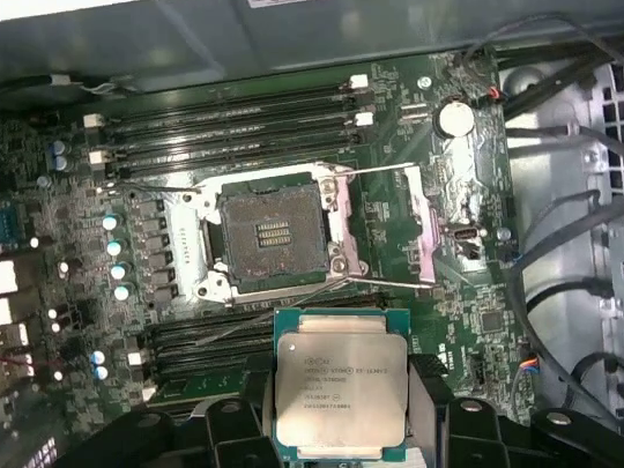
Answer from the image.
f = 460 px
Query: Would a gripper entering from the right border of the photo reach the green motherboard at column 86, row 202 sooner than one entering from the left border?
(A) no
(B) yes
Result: A
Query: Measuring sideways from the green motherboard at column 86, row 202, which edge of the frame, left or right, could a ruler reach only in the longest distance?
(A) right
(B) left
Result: A
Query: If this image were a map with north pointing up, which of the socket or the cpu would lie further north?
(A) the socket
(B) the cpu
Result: A
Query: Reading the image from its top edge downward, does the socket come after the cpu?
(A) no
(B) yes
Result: A
